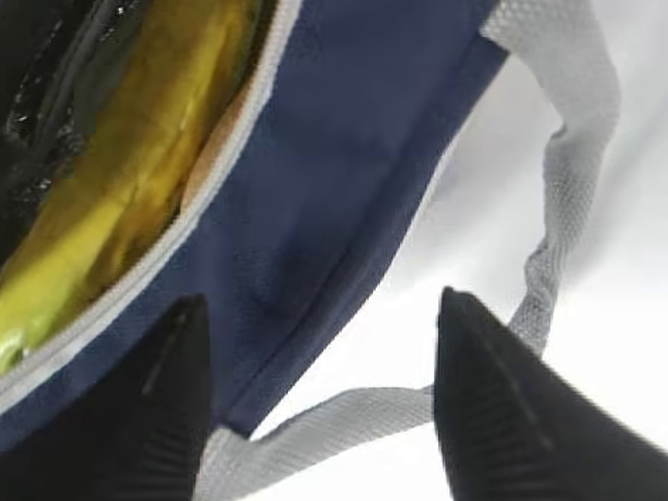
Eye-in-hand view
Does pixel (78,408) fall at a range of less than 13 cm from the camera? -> yes
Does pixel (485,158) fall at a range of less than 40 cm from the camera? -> yes
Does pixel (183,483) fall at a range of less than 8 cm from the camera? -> no
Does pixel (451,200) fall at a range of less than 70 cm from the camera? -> yes
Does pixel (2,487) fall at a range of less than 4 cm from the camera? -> no
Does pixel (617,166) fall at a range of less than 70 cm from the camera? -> yes
